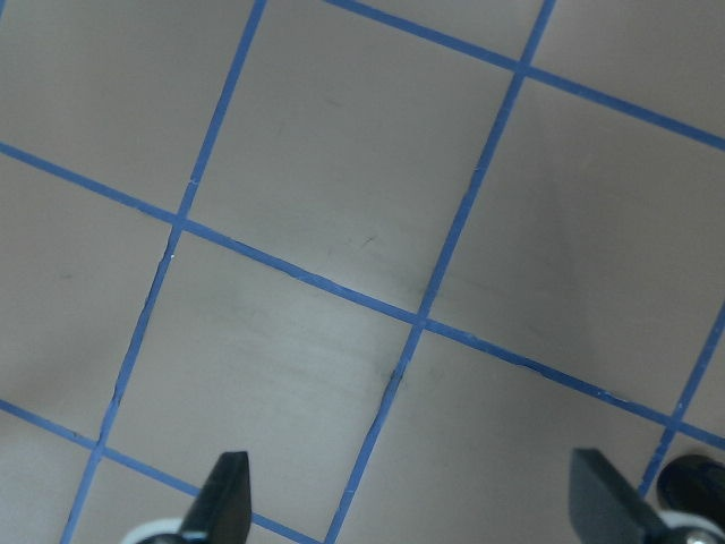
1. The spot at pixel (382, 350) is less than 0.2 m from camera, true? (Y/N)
N
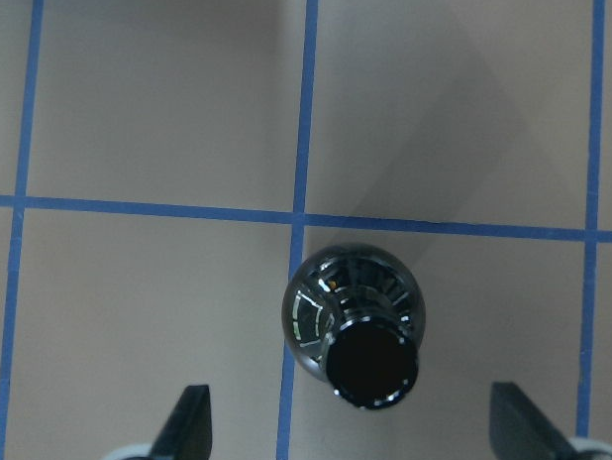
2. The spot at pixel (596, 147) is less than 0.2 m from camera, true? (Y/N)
N
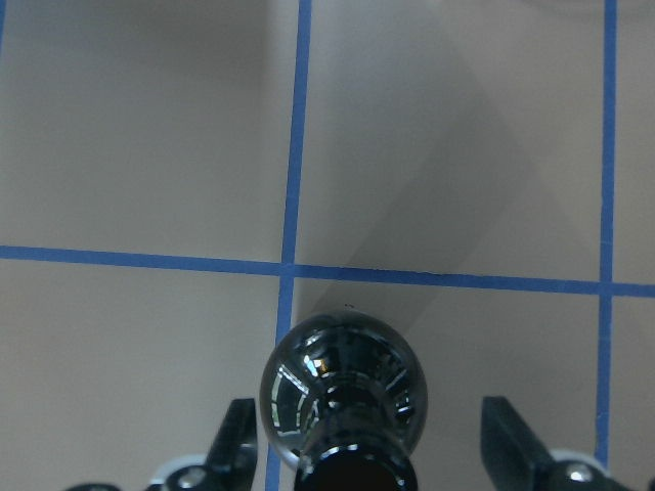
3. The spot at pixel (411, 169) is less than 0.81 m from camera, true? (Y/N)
Y
